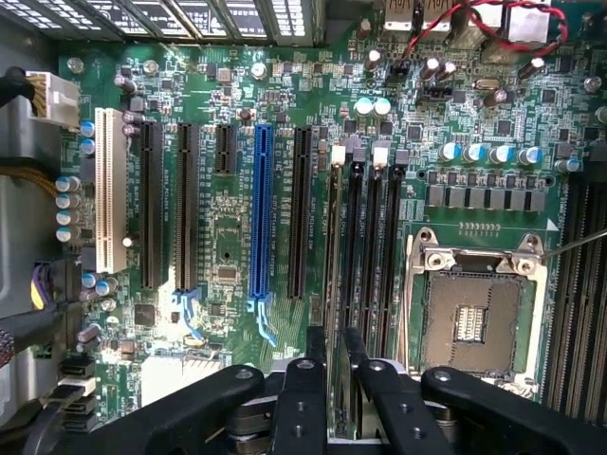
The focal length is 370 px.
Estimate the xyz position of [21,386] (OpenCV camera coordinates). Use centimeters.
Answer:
(-15.3, 8.4, 20.1)

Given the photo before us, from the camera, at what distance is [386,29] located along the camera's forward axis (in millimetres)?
175

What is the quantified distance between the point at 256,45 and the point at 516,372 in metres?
0.225

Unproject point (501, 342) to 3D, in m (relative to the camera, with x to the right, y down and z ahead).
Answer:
(0.108, 0.060, 0.201)

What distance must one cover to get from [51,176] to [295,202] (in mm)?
132

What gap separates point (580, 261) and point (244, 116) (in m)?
0.193

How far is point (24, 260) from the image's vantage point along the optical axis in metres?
0.191

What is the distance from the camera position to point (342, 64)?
19.1 cm

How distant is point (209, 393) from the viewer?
0.309 ft

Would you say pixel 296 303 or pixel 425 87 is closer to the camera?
pixel 425 87

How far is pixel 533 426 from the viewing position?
0.081 meters

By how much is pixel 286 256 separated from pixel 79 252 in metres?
0.117

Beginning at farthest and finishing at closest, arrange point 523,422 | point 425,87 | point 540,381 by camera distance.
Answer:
1. point 540,381
2. point 425,87
3. point 523,422

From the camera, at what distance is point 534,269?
0.192 meters

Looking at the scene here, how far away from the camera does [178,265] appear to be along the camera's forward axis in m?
0.198

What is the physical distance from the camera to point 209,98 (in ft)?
0.643

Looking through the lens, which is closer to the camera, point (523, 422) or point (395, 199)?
point (523, 422)

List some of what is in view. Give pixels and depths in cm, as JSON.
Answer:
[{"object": "open CPU socket", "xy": [472, 318], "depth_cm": 20.1}]
